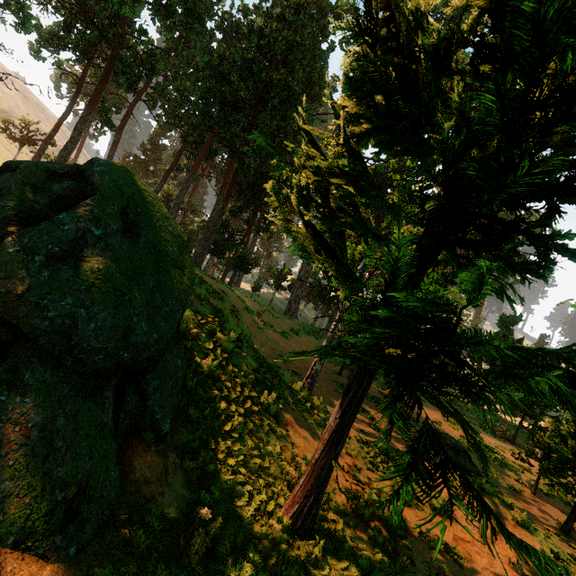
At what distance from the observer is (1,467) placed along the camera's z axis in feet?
10.1

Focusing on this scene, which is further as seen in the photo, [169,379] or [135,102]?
[135,102]

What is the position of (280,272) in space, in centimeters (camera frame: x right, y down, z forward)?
(-124, -255, 4659)

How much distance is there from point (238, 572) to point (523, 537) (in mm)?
8932

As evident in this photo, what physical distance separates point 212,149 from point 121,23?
39.2ft

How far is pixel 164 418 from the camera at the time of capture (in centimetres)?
537

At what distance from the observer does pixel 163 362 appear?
18.8 ft

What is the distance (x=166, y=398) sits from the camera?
5637 mm

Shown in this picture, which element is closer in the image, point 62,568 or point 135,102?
point 62,568

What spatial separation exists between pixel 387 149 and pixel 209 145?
105 feet

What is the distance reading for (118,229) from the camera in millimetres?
5410

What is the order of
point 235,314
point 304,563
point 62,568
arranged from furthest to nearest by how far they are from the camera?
1. point 235,314
2. point 304,563
3. point 62,568

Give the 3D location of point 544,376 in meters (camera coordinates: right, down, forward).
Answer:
(2.46, 0.85, 2.75)

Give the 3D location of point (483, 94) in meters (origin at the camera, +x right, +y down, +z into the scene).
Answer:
(1.76, -1.74, 2.60)

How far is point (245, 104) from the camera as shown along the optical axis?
23.8 metres

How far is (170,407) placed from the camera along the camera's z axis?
18.5 ft

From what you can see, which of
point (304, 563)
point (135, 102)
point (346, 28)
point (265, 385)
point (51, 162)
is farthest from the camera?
point (135, 102)

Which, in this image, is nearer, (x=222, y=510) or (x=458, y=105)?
(x=458, y=105)

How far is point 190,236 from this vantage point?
125ft

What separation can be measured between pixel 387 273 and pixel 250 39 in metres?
40.0

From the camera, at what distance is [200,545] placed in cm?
399

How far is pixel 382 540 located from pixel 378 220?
39.4m

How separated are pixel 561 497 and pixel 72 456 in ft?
73.6
